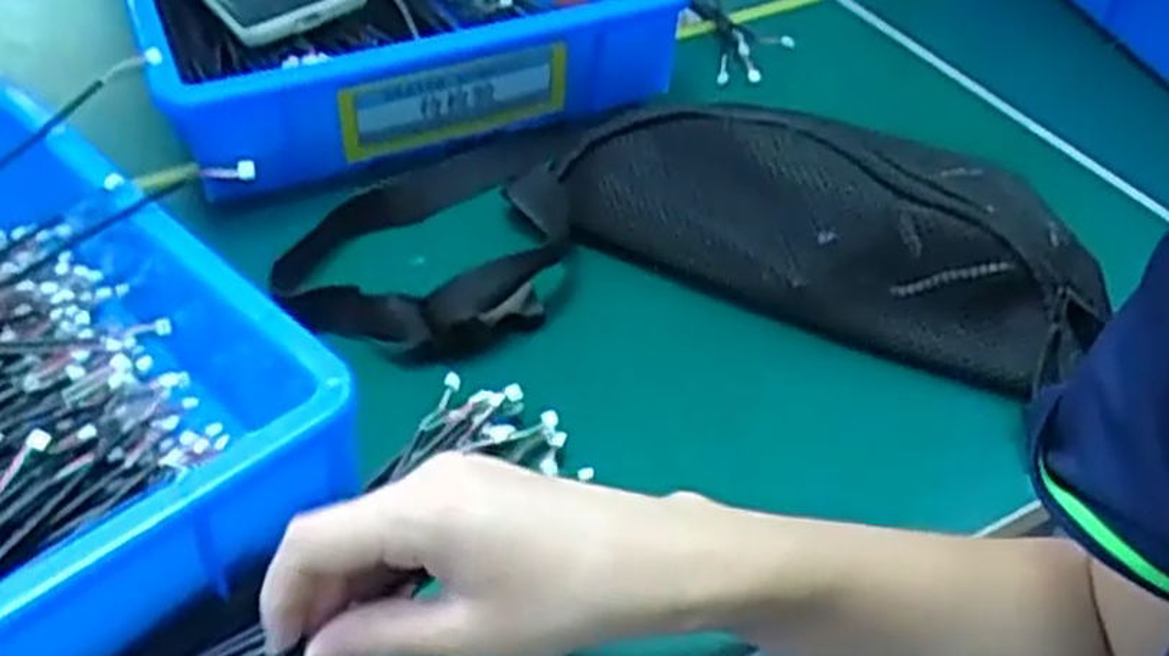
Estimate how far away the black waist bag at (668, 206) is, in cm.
52.7
